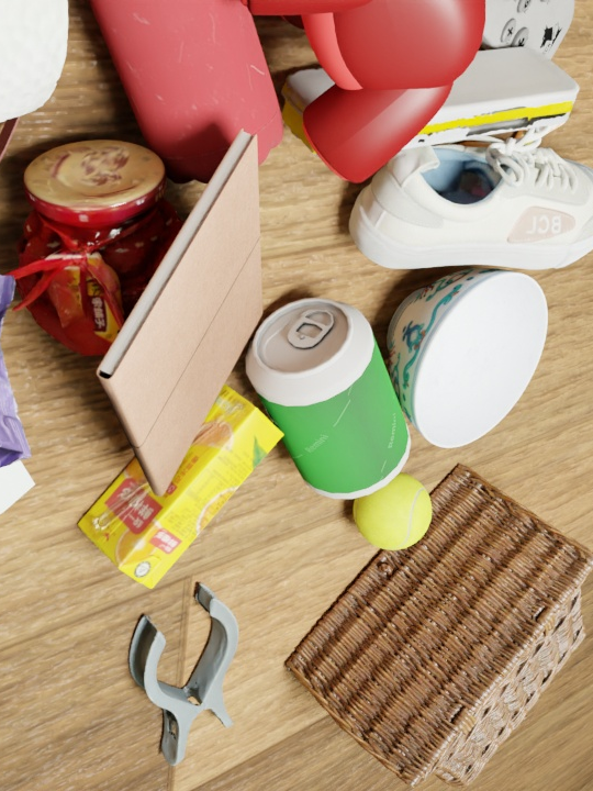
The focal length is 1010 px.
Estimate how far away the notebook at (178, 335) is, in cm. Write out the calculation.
Endpoints: (245, 132), (158, 493)
Real size ≈ 20.5 cm
Apparent size = sqrt((245 - 158)^2 + (493 - 132)^2) = 371 px
Depth = focal length * real size / apparent size = 1010 * 20.5 / 371 = 55.8 cm
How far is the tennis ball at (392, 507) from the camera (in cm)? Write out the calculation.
Endpoints: (359, 532), (428, 493)
Real size ≈ 6.6 cm
Apparent size = sqrt((428 - 359)^2 + (532 - 493)^2) = 79 px
Depth = focal length * real size / apparent size = 1010 * 6.6 / 79 = 84.4 cm
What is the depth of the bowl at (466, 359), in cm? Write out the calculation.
Endpoints: (463, 270), (462, 446)
Real size ≈ 13.7 cm
Apparent size = sqrt((463 - 462)^2 + (446 - 270)^2) = 176 px
Depth = focal length * real size / apparent size = 1010 * 13.7 / 176 = 78.6 cm
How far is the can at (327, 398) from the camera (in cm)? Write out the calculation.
Endpoints: (285, 303), (378, 490)
Real size ≈ 14.6 cm
Apparent size = sqrt((378 - 285)^2 + (490 - 303)^2) = 209 px
Depth = focal length * real size / apparent size = 1010 * 14.6 / 209 = 70.6 cm
